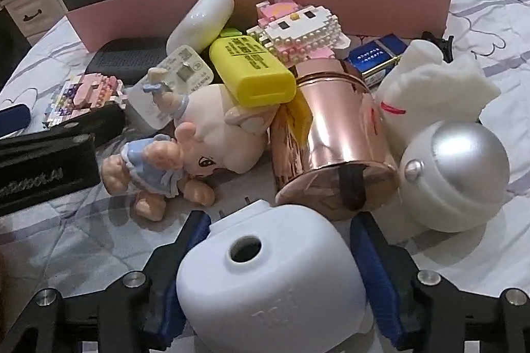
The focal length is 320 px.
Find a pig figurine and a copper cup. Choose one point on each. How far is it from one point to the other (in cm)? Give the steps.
Pig figurine: at (217, 133), depth ≈ 12.0 cm
Copper cup: at (334, 166), depth ≈ 10.2 cm
Difference across the image ≈ 4.3 cm
Depth difference = 12.0 - 10.2 = 1.8 cm
Total distance = sqrt(difference across the image^2 + depth difference^2) = sqrt(4.3^2 + 1.8^2) = 4.7 cm
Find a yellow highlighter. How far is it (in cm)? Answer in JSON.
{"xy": [252, 74], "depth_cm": 10.3}
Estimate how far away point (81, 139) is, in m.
0.108
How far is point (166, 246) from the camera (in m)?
0.091
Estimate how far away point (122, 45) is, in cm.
21.3
